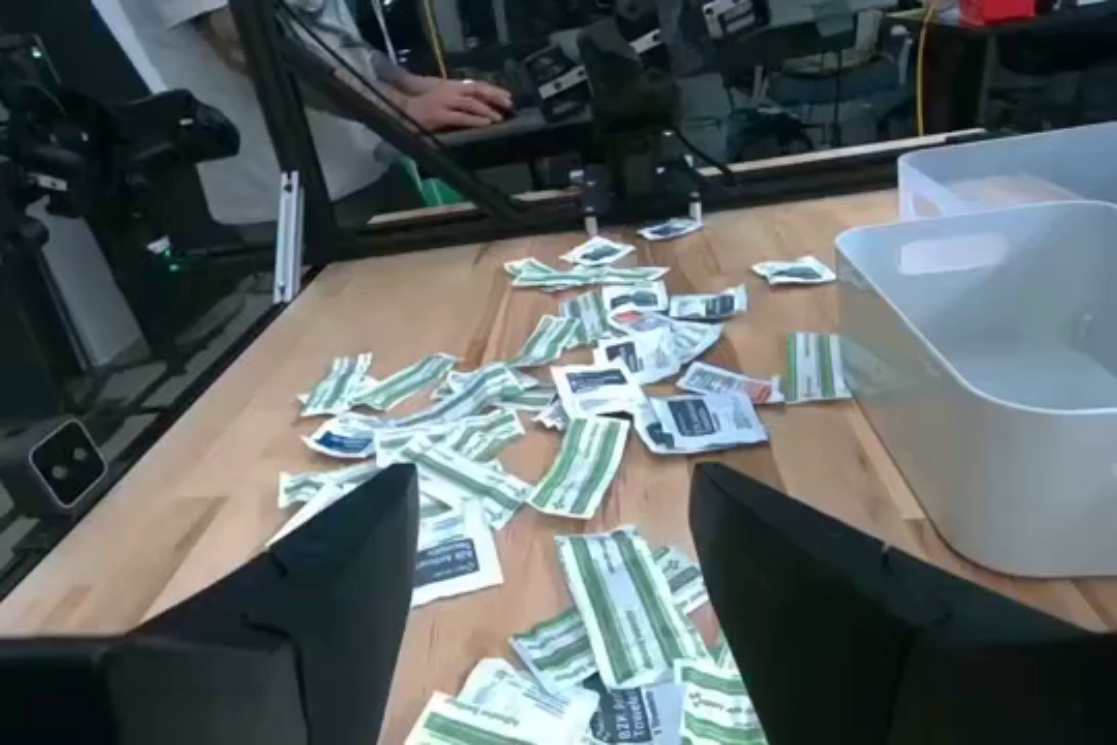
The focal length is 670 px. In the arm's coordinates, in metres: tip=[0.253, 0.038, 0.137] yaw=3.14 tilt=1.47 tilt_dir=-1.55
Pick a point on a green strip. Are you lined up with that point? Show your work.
Green strip: at (596, 590)
Where the gripper would land if lowered vertically: below the picture
Error right in the picture ≈ 0.004 m
Error up in the picture ≈ 0.121 m
Picture right, in the arm's axes = (cos(yaw), sin(yaw)) = (cos(3.14), sin(3.14)) = (-1.000, 0.002)
Picture up, in the arm's axes = (-sin(yaw), cos(yaw)) = (-0.002, -1.000)
Move = error right × picture right + error up × picture up = 0.004 × (-1.000, 0.002) + 0.121 × (-0.002, -1.000) = (-0.004, -0.121) m
Goal = tip + move = (0.253, 0.038) + (-0.004, -0.121) = (0.249, -0.083) m
Length of the move = √((-0.004)² + (-0.121)²) = 0.121 m
Lined up (within 0.02 m)? 0.121 ≥ 0.02, so no
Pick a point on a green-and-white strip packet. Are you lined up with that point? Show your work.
Green-and-white strip packet: at (567, 493)
Where the gripper would land if lowered vertically: below the picture
Error right in the picture ≈ -0.001 m
Error up in the picture ≈ 0.186 m
Picture right, in the arm's axes = (cos(yaw), sin(yaw)) = (cos(3.14), sin(3.14)) = (-1.000, 0.002)
Picture up, in the arm's axes = (-sin(yaw), cos(yaw)) = (-0.002, -1.000)
Move = error right × picture right + error up × picture up = -0.001 × (-1.000, 0.002) + 0.186 × (-0.002, -1.000) = (0.001, -0.186) m
Goal = tip + move = (0.253, 0.038) + (0.001, -0.186) = (0.254, -0.148) m
Length of the move = √(0.001² + (-0.186)²) = 0.186 m
Lined up (within 0.02 m)? 0.186 ≥ 0.02, so no
